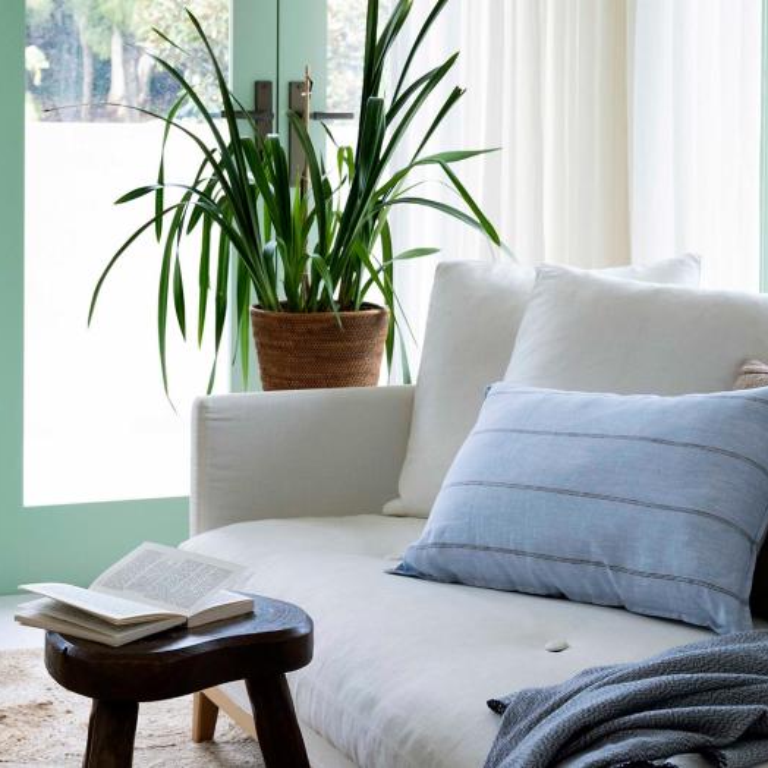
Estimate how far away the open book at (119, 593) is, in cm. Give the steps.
Endpoints: (17, 622), (242, 567)
True size: about 31.9 cm
Size in pixels = sqrt((242 - 17)^2 + (622 - 567)^2) = 232 px
Focal length: about 1520 px
Depth = focal length * true size / size in pixels = 1520 * 31.9 / 232 = 209.0 cm
